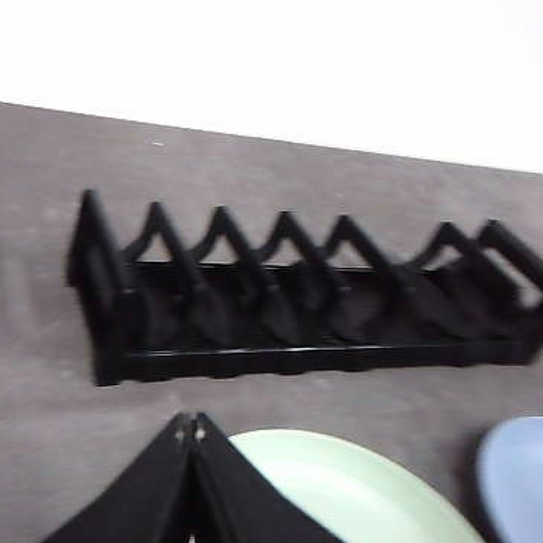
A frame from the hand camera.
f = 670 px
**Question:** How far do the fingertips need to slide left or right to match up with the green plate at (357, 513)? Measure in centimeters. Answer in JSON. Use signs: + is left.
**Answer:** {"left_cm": -9.9}

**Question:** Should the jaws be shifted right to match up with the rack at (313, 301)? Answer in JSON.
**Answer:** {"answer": true}

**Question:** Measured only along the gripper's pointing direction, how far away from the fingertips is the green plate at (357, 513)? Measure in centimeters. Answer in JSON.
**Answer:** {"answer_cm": 21.5}

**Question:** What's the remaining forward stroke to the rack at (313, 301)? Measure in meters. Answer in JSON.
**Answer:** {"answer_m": 0.356}

